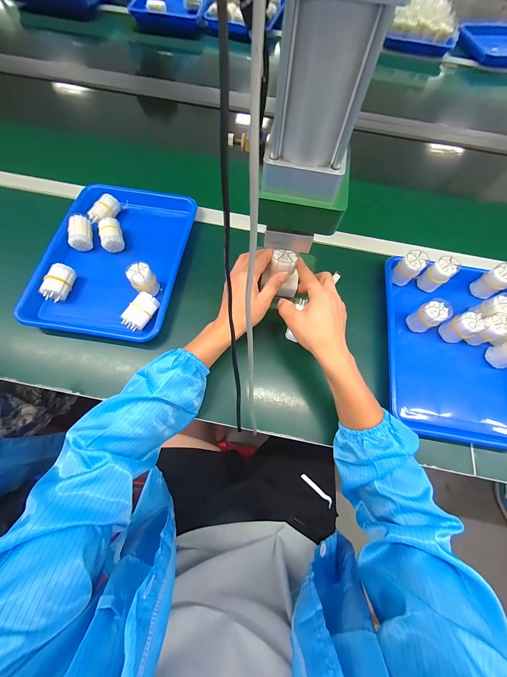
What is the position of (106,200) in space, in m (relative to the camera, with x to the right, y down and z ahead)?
(-0.296, -0.278, 0.486)

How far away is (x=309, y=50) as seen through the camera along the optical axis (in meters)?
0.153

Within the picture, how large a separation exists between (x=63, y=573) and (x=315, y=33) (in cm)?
43.3

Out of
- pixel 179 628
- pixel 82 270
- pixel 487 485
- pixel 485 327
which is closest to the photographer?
pixel 179 628

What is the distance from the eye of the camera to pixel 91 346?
416 millimetres

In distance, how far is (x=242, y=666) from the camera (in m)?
0.209

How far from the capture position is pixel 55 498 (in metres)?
0.234

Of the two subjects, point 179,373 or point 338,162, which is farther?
point 179,373

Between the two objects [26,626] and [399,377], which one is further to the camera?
[399,377]

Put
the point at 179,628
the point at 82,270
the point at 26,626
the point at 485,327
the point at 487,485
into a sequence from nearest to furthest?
1. the point at 26,626
2. the point at 179,628
3. the point at 485,327
4. the point at 82,270
5. the point at 487,485

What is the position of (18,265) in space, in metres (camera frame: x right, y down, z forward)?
(-0.852, -0.265, 0.877)

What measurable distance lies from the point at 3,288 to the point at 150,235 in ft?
2.462

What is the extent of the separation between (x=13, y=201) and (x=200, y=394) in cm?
98.2

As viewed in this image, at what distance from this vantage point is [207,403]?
0.390m

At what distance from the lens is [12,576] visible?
194 millimetres

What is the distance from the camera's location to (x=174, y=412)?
1.114 ft

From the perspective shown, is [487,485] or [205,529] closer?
[205,529]

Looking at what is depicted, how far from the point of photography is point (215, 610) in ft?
0.869

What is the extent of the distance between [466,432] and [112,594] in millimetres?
505

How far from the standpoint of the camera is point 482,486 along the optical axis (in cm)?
103.5

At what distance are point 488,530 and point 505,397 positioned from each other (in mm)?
1067

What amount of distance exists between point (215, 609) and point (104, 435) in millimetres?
228

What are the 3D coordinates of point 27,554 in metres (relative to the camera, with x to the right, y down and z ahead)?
(-0.192, 0.184, 0.206)
